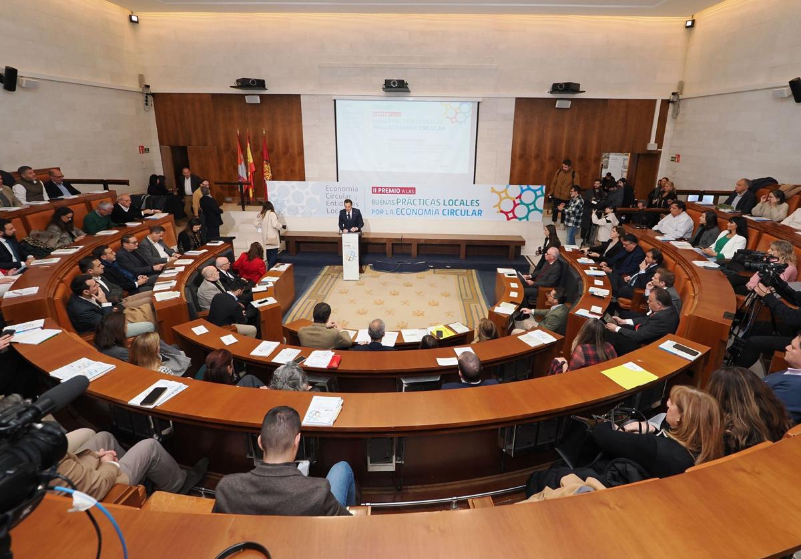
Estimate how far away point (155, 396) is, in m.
3.043
